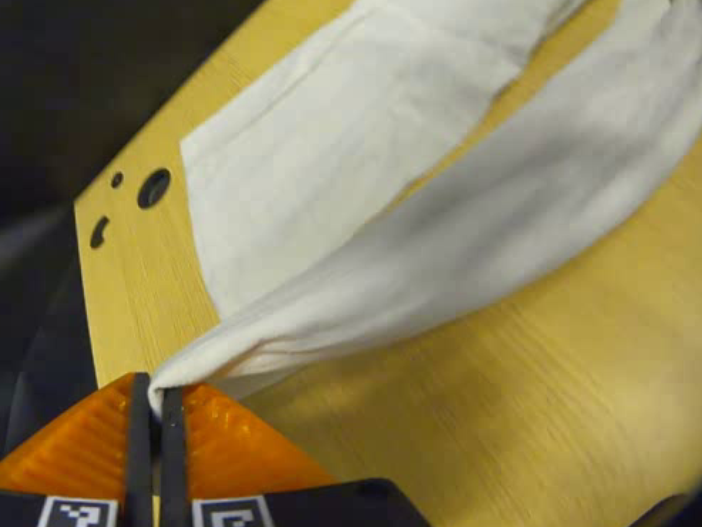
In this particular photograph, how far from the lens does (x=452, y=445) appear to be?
0.793 ft

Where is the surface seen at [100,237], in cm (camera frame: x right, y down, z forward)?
(-30.5, -3.1, 49.8)

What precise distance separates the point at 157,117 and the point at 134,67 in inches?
3.89

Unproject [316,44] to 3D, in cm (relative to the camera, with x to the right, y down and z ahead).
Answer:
(-2.0, -24.0, 40.5)

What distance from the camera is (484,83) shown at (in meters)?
0.307

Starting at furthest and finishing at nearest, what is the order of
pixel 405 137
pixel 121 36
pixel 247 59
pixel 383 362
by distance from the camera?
pixel 247 59 → pixel 121 36 → pixel 405 137 → pixel 383 362

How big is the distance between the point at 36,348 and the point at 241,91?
0.517 meters

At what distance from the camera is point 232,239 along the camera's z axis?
1.273 ft

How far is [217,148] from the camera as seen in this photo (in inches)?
17.15

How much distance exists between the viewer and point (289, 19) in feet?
1.543

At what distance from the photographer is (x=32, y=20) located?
11.72 inches

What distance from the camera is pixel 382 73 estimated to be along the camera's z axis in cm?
35.3

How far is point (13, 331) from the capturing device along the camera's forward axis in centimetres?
52.1

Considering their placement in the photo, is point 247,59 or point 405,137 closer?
point 405,137

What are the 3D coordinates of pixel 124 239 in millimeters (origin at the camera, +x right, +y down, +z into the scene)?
(-255, -26, 471)

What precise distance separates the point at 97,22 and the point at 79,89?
9.9 centimetres

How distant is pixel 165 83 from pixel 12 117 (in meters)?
0.204

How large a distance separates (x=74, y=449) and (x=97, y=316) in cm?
41.1

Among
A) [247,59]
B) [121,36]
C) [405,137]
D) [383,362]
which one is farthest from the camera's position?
[247,59]

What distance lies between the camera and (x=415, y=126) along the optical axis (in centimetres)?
32.7

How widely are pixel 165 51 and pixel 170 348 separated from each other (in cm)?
38.6

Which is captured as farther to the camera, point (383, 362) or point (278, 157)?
point (278, 157)

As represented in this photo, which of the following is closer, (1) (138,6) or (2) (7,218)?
(1) (138,6)
